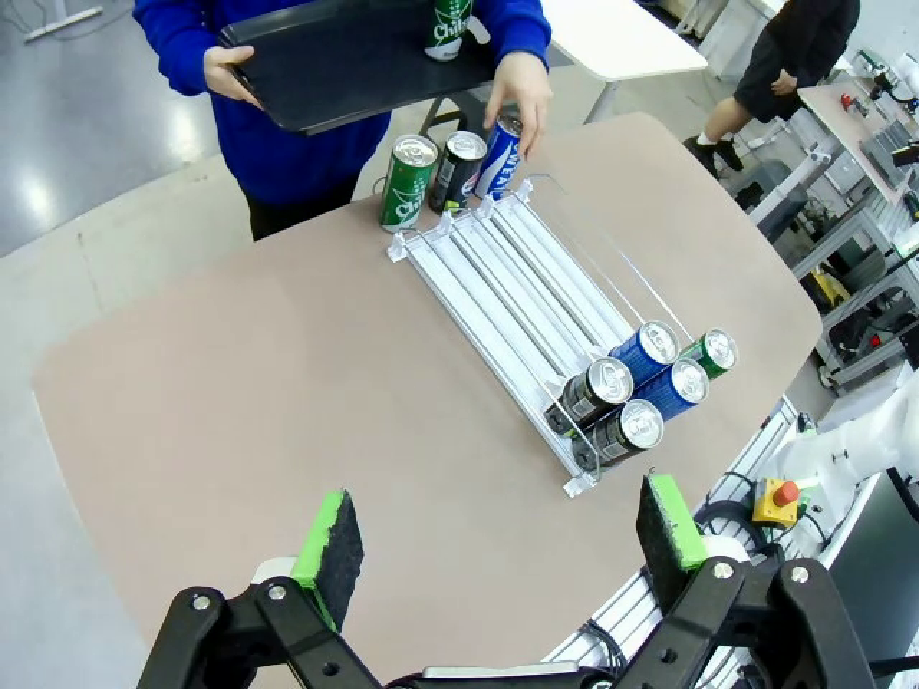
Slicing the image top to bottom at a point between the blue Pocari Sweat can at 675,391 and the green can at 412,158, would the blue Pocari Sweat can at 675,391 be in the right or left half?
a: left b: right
b
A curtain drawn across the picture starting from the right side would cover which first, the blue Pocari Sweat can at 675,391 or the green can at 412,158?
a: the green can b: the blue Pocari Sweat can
b
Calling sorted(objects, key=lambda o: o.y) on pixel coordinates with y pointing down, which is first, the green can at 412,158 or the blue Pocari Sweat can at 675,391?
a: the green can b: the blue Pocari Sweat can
a
